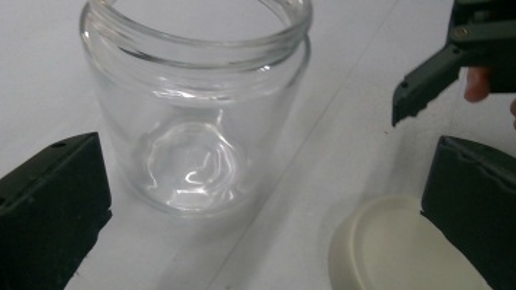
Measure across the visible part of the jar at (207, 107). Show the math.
True size ≈ 13.0 cm
Edge pixels: (102, 107), (290, 107)
Apparent size = 290 − 102 = 188 px
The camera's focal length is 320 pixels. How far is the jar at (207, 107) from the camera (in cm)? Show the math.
Depth = focal length × true size / apparent size = 320 × 13.0 / 188 = 22.1 cm
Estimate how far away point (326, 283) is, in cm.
16.3
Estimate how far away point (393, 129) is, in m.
0.240
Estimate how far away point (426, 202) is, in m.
0.073
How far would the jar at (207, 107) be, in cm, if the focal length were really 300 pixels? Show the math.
Depth = focal length × true size / apparent size = 300 × 13.0 / 188 = 20.7 cm
